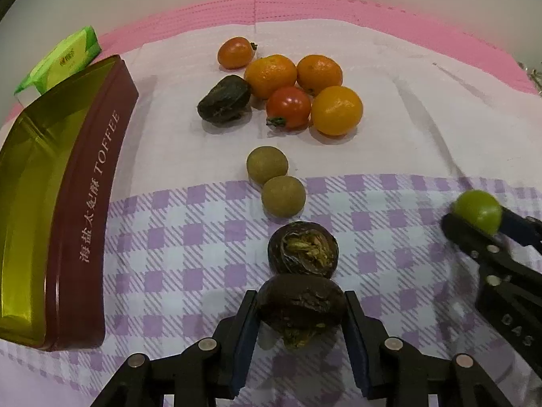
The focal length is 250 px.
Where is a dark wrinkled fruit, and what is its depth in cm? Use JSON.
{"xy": [301, 246], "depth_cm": 12.0}
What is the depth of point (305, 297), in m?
0.098
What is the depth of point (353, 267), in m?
0.141
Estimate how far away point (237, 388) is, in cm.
6.7
